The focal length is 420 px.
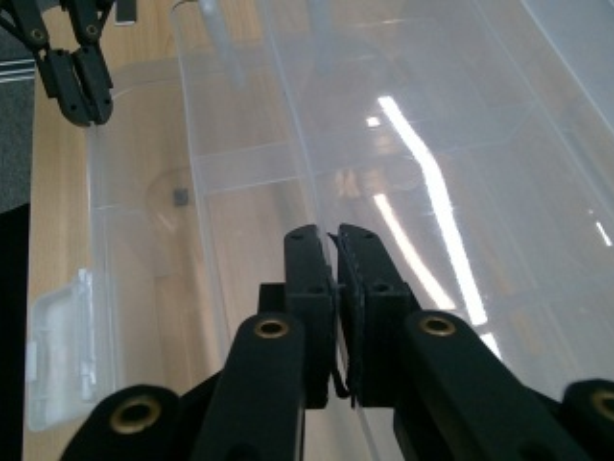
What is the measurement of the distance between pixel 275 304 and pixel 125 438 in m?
0.041

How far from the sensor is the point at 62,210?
0.320m

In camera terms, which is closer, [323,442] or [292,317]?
[292,317]

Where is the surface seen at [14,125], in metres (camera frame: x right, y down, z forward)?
(-0.796, -0.284, 1.099)

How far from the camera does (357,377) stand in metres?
0.081

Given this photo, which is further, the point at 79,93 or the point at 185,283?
the point at 185,283

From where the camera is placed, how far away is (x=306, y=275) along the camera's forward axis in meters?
0.085

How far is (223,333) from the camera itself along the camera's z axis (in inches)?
11.07

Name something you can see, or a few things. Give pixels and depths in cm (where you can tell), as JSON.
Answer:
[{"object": "small dark square", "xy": [179, 196], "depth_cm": 33.3}, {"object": "thin clear wall", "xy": [294, 123]}]

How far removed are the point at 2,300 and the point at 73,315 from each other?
13.6 cm

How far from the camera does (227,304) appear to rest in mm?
293

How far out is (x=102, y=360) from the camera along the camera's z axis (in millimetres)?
183

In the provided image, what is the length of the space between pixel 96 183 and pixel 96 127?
3.7 centimetres

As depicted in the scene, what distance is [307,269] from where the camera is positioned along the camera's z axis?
0.288 ft

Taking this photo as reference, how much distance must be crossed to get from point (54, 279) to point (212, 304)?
0.387 ft

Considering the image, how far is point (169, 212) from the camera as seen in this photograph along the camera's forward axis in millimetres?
326

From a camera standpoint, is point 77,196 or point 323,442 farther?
point 77,196

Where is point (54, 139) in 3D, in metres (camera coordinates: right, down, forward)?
(-0.217, -0.078, 0.349)
